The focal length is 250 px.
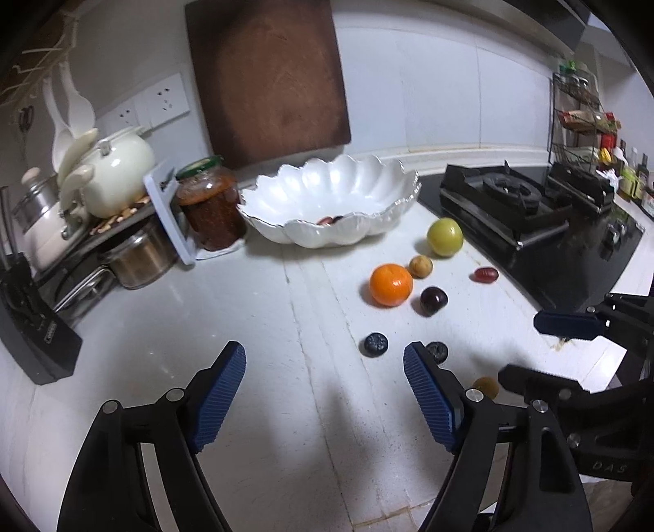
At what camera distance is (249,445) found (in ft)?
0.553

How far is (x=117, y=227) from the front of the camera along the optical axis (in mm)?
273

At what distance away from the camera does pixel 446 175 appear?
0.395 metres

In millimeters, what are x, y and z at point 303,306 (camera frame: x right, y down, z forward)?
(-23, 32, 278)

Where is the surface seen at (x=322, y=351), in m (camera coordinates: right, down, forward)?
(-0.001, 0.069, 0.231)

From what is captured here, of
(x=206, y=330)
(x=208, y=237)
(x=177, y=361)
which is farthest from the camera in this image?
(x=208, y=237)

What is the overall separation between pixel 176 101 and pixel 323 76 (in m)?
0.283

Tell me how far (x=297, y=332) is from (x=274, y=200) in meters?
0.275

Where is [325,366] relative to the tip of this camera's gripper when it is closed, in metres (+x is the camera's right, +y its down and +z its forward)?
(0.001, 0.045, 0.087)

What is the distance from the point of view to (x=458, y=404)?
2.68 inches

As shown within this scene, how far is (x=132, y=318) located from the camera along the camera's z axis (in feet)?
1.011

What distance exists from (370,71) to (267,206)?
36.4cm

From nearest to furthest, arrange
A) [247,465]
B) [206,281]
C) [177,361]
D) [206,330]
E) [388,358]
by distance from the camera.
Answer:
[247,465] < [388,358] < [177,361] < [206,330] < [206,281]

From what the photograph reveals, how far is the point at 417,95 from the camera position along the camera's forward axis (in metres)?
0.435

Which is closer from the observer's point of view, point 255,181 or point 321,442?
point 321,442

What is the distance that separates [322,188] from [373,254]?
222 millimetres

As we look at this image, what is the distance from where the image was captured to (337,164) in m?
0.477

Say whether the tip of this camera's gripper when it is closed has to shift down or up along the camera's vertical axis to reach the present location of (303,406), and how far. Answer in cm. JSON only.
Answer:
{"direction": "down", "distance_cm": 7.3}

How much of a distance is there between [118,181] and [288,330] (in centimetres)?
34.7

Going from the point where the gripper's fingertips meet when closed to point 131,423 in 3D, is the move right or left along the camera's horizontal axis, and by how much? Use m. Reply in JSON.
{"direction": "left", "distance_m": 0.065}

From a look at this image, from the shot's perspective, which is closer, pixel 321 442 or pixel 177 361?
pixel 321 442

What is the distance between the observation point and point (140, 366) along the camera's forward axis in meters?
0.239

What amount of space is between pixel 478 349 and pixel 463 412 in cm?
16.8

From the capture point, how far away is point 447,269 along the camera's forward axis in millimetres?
283

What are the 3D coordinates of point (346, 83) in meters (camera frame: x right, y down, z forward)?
(0.045, -0.394, 0.397)

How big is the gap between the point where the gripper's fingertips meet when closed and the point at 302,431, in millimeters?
100
